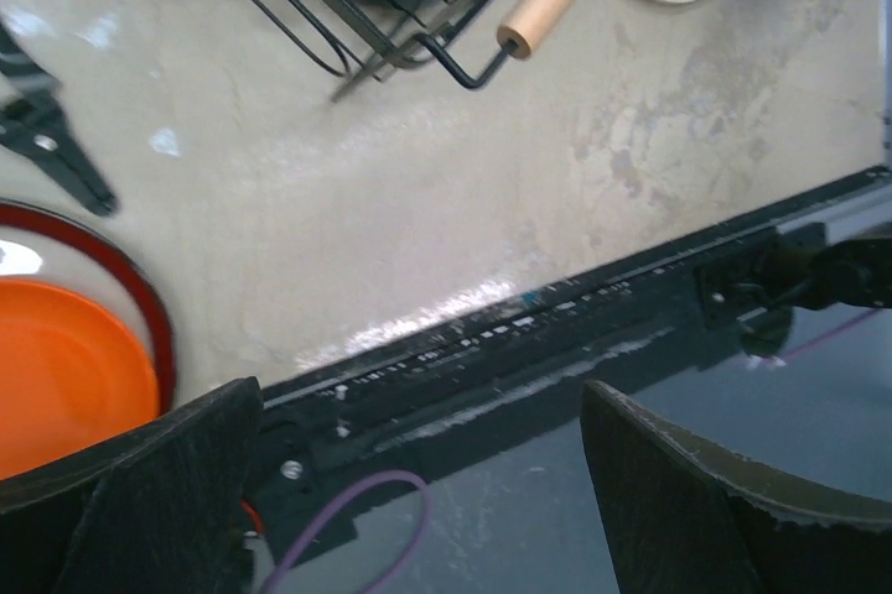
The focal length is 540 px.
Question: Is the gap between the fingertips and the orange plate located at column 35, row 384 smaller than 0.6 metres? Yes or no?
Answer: yes

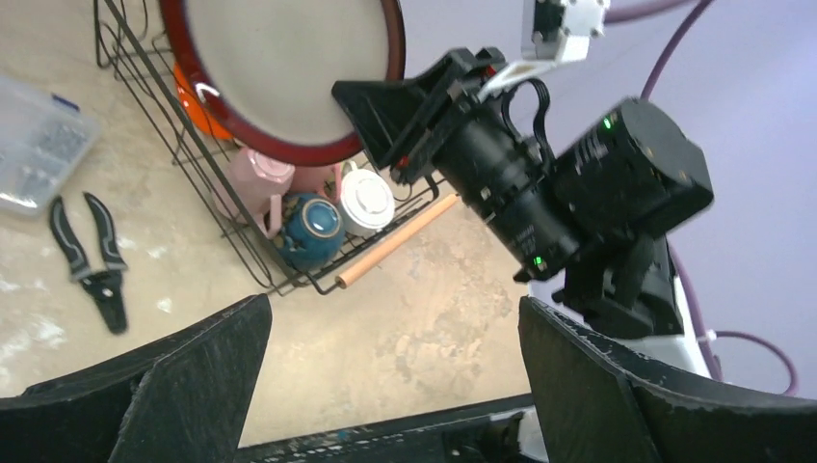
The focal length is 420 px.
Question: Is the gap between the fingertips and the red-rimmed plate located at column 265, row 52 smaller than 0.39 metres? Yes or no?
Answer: yes

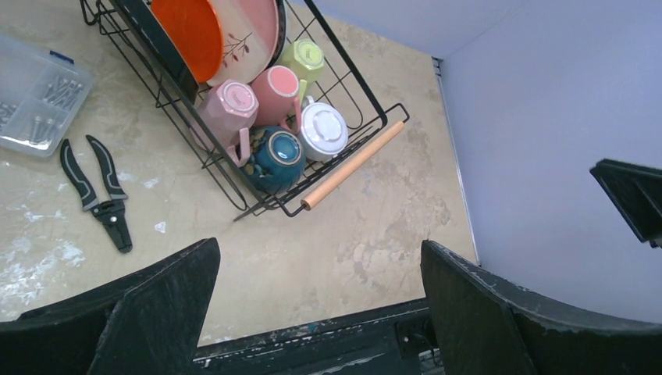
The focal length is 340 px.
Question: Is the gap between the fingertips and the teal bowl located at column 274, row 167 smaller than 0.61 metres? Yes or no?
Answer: yes

